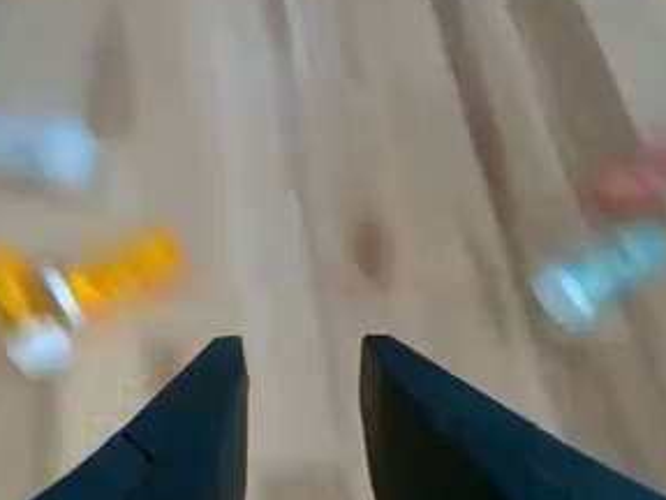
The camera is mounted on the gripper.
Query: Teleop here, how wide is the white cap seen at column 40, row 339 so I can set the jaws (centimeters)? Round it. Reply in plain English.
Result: From the image, the width of the white cap seen at column 40, row 339 is estimated at 3 centimeters.
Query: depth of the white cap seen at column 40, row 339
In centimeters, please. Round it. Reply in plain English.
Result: Along the camera's viewing axis, the white cap seen at column 40, row 339 is 35 centimeters out.
